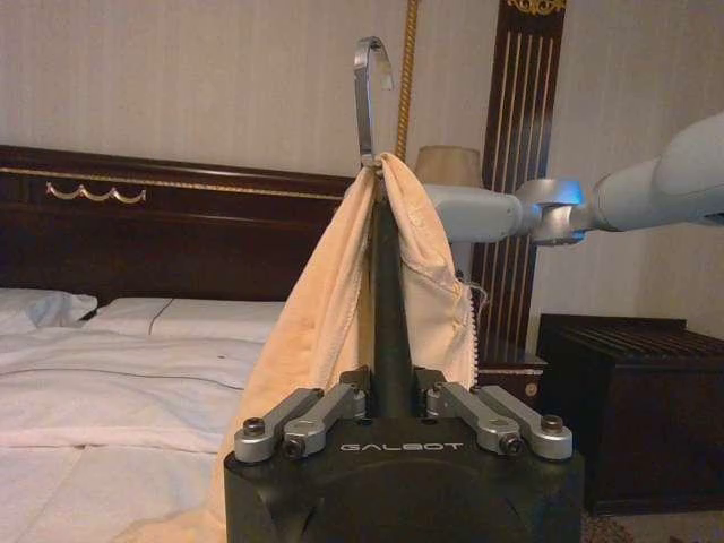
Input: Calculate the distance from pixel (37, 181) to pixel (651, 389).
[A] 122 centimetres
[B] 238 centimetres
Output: B
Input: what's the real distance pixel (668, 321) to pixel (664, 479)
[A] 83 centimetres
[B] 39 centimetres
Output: A
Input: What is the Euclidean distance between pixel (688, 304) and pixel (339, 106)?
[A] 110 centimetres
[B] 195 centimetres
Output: B
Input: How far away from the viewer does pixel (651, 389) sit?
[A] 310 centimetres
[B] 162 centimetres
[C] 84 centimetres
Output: B
